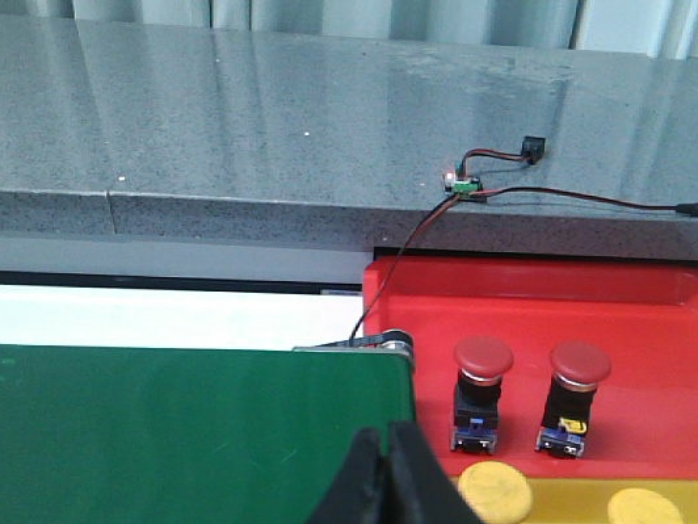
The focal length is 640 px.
Question: Width across the red button @ column 484, row 357, please.
Answer: 3.7 centimetres

Question: Please compare the yellow button @ column 644, row 519 and the red button @ column 484, row 357 and say which is nearer to the camera.
Answer: the yellow button

Question: Between the red button @ column 484, row 357 and the yellow button @ column 644, row 519, how far is it?
Answer: 13.2 centimetres

